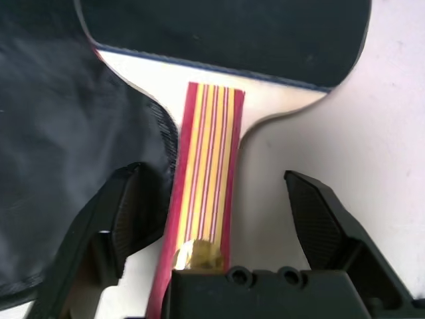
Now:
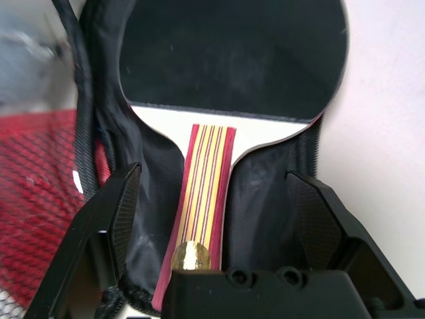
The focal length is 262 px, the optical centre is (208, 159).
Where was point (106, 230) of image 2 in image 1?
on the gripper
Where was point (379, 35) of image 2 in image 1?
out of view
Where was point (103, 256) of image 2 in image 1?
on the gripper
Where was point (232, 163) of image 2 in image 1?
moved
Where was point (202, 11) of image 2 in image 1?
out of view
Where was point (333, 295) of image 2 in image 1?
on the gripper
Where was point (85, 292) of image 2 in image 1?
on the gripper
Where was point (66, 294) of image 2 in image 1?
on the gripper
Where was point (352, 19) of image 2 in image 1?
out of view
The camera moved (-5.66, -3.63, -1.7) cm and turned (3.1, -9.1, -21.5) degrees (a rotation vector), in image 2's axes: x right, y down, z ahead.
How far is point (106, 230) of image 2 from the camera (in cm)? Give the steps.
Same point in image 1: it moves with the camera, so can't triangulate
Depth by eye ≈ 7.9 cm
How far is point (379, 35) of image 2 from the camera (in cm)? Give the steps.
Same point in image 1: out of view, so can't triangulate
Depth by eye ≈ 16.3 cm
